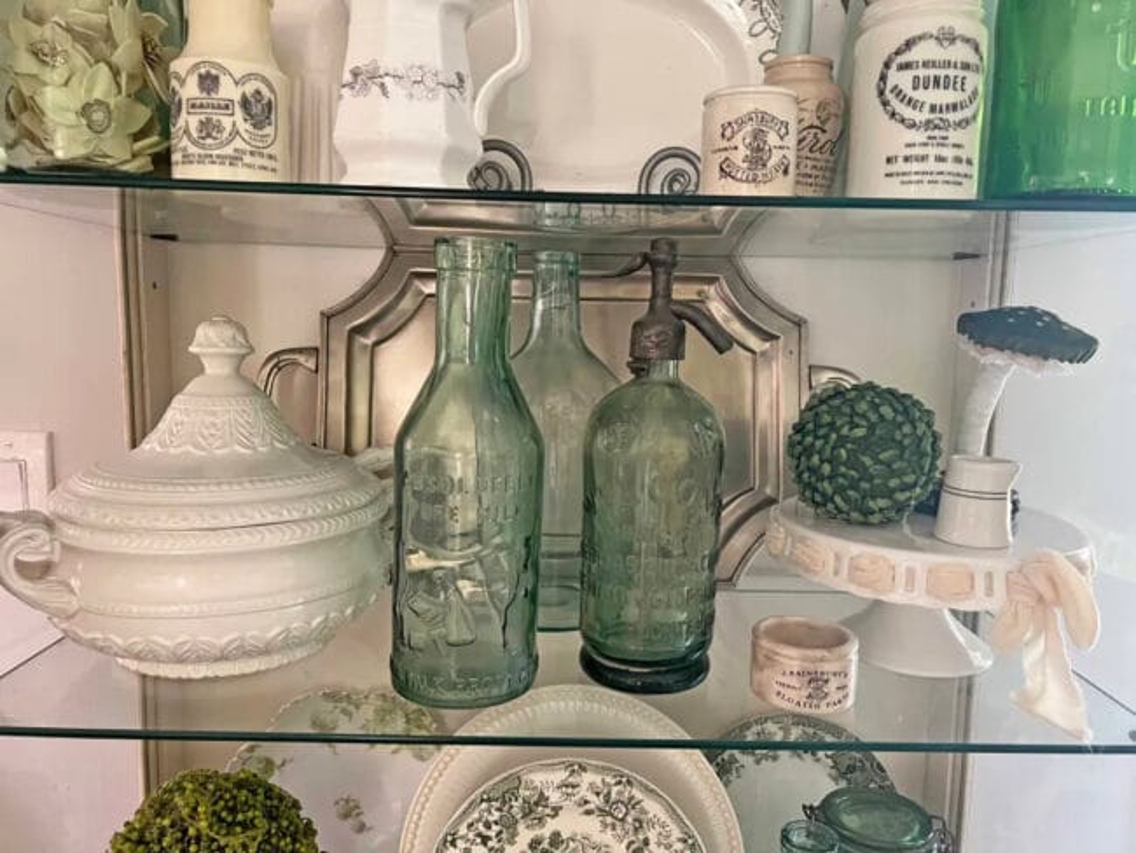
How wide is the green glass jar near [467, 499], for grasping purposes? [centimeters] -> About 9 cm
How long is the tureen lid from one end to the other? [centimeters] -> About 21 cm
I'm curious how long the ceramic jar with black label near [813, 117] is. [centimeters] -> About 10 cm
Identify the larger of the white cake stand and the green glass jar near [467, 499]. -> The green glass jar
